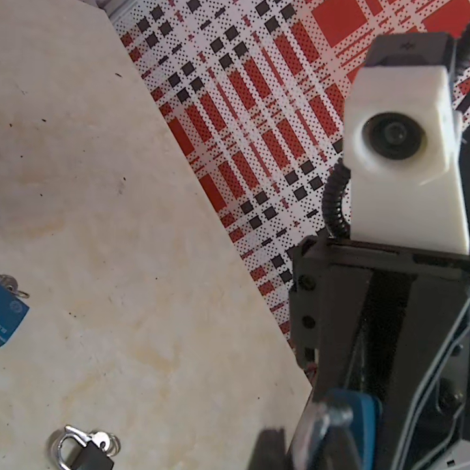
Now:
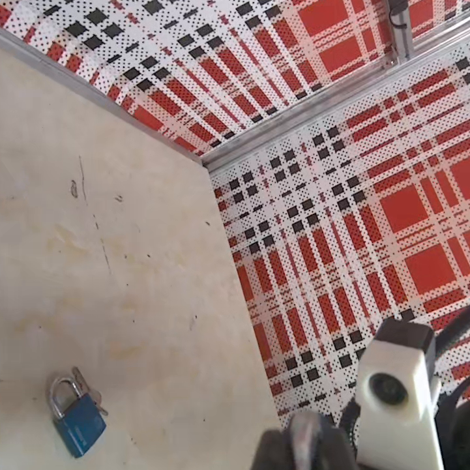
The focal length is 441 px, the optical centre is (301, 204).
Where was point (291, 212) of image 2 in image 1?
[215, 45]
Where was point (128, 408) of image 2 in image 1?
[58, 284]
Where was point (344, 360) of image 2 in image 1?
[299, 193]
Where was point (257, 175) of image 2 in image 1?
[168, 8]
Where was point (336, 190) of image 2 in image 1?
[261, 9]
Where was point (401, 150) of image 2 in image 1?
out of view
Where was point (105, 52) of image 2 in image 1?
out of view
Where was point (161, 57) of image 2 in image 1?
out of view
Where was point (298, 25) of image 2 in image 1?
out of view
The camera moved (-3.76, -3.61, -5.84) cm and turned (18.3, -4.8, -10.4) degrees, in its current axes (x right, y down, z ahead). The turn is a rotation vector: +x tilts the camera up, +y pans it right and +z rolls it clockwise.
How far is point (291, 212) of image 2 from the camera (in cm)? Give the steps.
In image 1: (215, 45)
Lens distortion: small, but non-square pixels can throw off triangulation
Depth by eye ≈ 89.6 cm
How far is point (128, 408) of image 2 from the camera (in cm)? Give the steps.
In image 1: (58, 284)
Lens distortion: small, but non-square pixels can throw off triangulation
Depth by eye ≈ 45.3 cm
